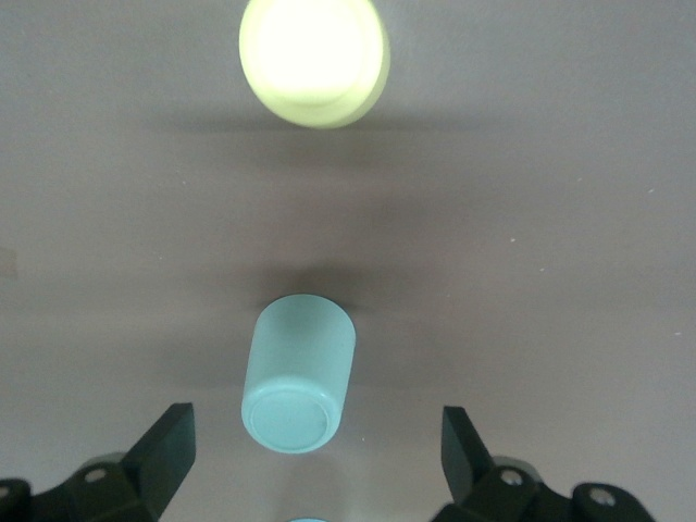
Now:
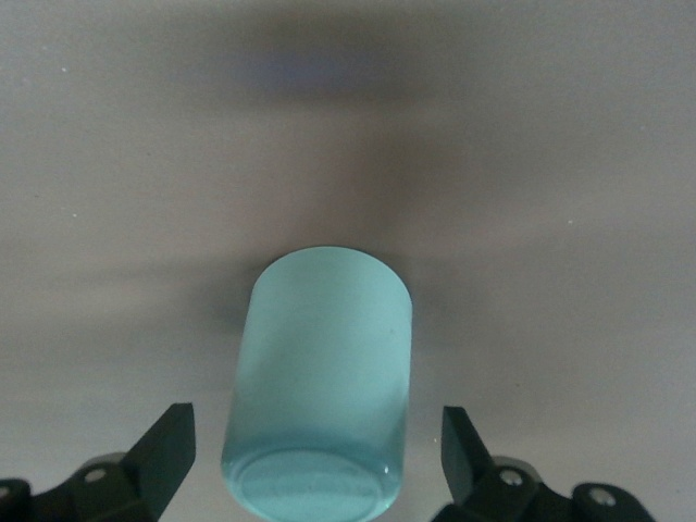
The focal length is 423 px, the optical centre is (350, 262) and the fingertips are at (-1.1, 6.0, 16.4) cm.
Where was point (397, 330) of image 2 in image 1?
[345, 345]
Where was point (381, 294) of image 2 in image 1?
[338, 325]
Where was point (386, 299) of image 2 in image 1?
[341, 329]
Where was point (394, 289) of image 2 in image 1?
[345, 324]
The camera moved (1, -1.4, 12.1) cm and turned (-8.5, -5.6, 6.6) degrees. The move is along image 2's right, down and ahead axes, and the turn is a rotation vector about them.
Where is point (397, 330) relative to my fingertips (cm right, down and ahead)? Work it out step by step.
Same point in image 1: (345, 345)
Lens distortion: small
Without the rotation = (345, 345) rotated by (8.5, 5.6, -6.6) degrees = (392, 279)
Disparity in y = 279 - 330 = -51 px
Pixels from centre = 279 - 262 = 17 px
Depth = (focal length · move down - pixels from centre · move ahead) / disparity = (423 · (-1.4) - 17 · 12.1) / (-51) = (-592.2 - 205.7) / (-51) = -797.9 / (-51) = 15.6 cm
Right of the camera = (x - centre x) · depth / focal length = (397 - 350) · 15.6 / 423 = 1.7 cm
Down from the camera = (y - centre y) · depth / focal length = (330 - 262) · 15.6 / 423 = 2.5 cm
From the fingertips = (right, down, depth) - fingertips = (1.7, 2.5, 15.6) - (-1.1, 6.0, 16.4) = (2.8, -3.5, -0.8) cm
Between the fingers? no
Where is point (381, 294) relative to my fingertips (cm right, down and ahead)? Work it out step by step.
Same point in image 1: (338, 325)
Lens distortion: small
Without the rotation = (338, 325) rotated by (8.5, 5.6, -6.6) degrees = (383, 261)
Disparity in y = 261 - 294 = -33 px
Pixels from centre = 261 - 262 = -1 px
Depth = (focal length · move down - pixels from centre · move ahead) / disparity = (423 · (-1.4) - (-1) · 12.1) / (-33) = (-592.2 - (-12.1)) / (-33) = -580.1 / (-33) = 17.6 cm
Right of the camera = (x - centre x) · depth / focal length = (381 - 350) · 17.6 / 423 = 1.3 cm
Down from the camera = (y - centre y) · depth / focal length = (294 - 262) · 17.6 / 423 = 1.3 cm
From the fingertips = (right, down, depth) - fingertips = (1.3, 1.3, 17.6) - (-1.1, 6.0, 16.4) = (2.4, -4.7, 1.2) cm
Between the fingers? no
